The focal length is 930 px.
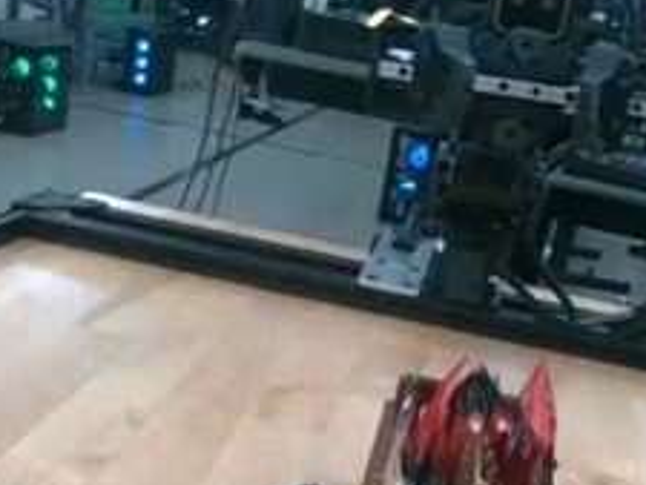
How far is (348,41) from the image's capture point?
1.355m

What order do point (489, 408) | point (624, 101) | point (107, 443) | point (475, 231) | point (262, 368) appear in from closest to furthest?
point (489, 408)
point (107, 443)
point (624, 101)
point (262, 368)
point (475, 231)

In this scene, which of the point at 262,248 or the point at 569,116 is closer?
the point at 569,116

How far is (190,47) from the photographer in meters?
5.234

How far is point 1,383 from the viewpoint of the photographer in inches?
20.93

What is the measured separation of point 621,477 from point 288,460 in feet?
0.653

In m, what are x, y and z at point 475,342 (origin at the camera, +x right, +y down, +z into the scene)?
(0.119, 0.078, 0.712)

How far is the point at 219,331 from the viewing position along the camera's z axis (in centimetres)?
65.9

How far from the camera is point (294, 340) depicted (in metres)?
0.662

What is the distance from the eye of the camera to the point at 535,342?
0.728 m

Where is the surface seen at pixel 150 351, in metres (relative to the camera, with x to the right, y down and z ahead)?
(-0.110, 0.071, 0.607)

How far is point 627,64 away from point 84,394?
14.20 inches

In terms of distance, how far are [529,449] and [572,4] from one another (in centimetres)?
29.9

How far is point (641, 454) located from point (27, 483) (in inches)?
14.25

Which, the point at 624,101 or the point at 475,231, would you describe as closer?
the point at 624,101

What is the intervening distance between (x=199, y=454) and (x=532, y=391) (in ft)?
0.596

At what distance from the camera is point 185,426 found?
51.2cm

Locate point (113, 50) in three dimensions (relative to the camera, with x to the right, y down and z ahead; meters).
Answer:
(-1.105, -1.012, 5.221)

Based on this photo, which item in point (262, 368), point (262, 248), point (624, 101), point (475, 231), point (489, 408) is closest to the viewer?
point (489, 408)

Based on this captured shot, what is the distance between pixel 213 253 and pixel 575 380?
311mm

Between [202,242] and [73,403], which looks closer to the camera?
[73,403]

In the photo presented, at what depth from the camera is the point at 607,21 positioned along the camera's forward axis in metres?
0.613

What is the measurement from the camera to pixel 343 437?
52.6 centimetres
